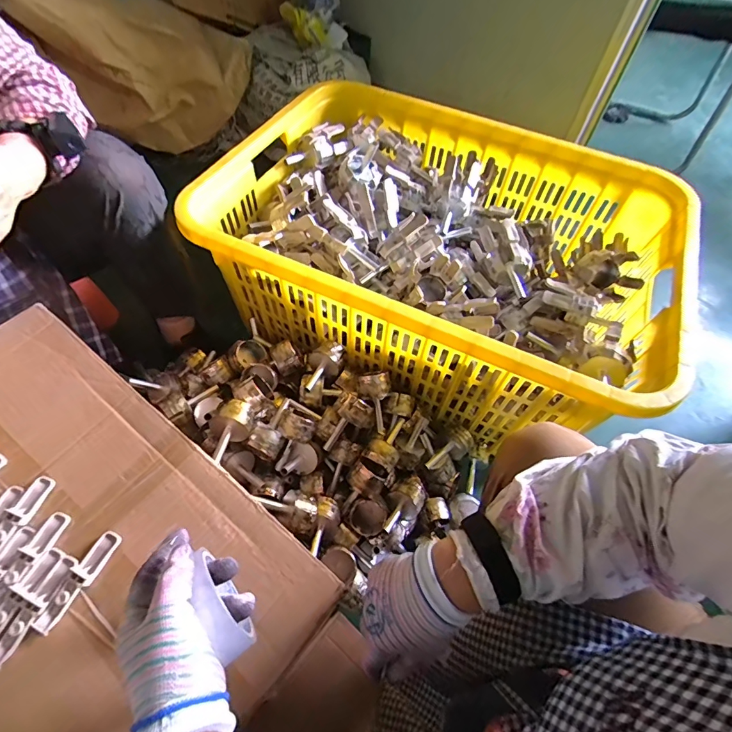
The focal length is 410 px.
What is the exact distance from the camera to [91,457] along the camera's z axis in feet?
1.64

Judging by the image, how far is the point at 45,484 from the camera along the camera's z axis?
18.86 inches

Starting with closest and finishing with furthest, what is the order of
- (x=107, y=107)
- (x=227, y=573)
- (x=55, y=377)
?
(x=227, y=573) → (x=55, y=377) → (x=107, y=107)

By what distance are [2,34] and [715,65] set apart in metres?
1.41

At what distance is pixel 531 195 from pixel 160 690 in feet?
3.22

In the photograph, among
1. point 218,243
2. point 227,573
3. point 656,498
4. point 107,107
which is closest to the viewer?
point 656,498

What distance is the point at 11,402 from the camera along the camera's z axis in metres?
0.53

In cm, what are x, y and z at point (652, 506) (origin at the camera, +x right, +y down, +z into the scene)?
(21.9, 10.7, 31.5)

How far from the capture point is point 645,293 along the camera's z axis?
0.69m

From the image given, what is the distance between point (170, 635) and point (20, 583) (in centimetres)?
25.6

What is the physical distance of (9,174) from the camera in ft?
1.47

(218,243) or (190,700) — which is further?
(218,243)

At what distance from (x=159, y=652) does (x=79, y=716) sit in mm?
196

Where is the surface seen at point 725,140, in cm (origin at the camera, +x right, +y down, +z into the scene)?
(99.1, -62.1, 113.8)

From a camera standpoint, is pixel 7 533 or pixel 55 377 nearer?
pixel 7 533

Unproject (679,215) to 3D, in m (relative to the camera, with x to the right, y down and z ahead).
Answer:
(0.529, -0.253, 0.697)

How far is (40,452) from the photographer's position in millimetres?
501

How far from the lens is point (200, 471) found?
49.6 centimetres

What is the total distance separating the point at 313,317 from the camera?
0.73 m

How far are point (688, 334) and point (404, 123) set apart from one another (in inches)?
34.59

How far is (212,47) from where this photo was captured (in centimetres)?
126.6

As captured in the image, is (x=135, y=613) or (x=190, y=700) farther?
(x=135, y=613)

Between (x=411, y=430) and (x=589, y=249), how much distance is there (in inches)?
20.47
